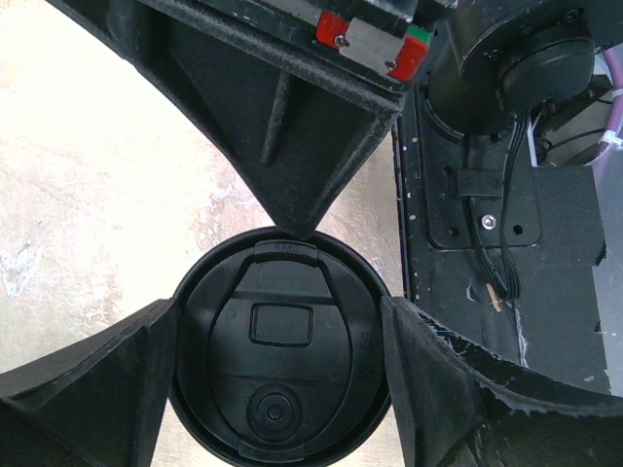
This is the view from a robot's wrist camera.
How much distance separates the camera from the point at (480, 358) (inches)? 3.6
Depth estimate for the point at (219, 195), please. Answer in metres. 0.275
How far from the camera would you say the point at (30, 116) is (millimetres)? 284
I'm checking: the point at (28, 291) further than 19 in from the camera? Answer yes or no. No.
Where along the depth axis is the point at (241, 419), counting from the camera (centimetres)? 13.4
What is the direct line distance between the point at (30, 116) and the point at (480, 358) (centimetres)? 32.0
